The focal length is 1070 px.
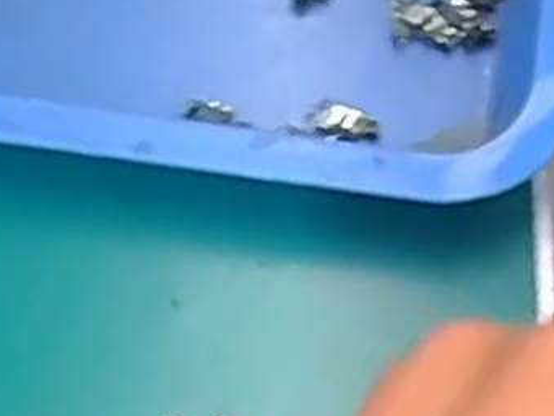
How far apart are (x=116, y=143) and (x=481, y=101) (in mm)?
135

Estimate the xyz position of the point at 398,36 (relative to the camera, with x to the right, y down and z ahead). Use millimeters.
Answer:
(46, -64, 401)

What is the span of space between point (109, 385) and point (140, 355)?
15 mm

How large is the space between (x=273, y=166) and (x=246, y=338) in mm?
80

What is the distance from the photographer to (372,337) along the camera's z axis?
1.312 feet

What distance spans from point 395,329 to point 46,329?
0.418 feet

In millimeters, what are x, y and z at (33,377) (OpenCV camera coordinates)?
(-87, 61, 390)

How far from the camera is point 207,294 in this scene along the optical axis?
39.9 centimetres

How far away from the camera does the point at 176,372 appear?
1.293 feet

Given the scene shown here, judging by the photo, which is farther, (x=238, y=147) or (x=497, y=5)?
(x=497, y=5)

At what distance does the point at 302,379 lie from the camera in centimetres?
39.7

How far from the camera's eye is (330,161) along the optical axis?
34.8 cm

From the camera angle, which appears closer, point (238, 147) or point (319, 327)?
point (238, 147)

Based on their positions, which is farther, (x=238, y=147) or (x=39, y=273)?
(x=39, y=273)

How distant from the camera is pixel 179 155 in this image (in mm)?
350

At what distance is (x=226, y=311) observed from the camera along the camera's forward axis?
39.8 centimetres

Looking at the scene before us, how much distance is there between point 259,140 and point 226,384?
96 mm

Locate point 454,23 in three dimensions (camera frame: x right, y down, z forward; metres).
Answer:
(0.066, -0.069, 0.398)

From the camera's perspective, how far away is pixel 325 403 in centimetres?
39.6

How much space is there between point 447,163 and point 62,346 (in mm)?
155

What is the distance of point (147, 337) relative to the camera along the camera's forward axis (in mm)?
396
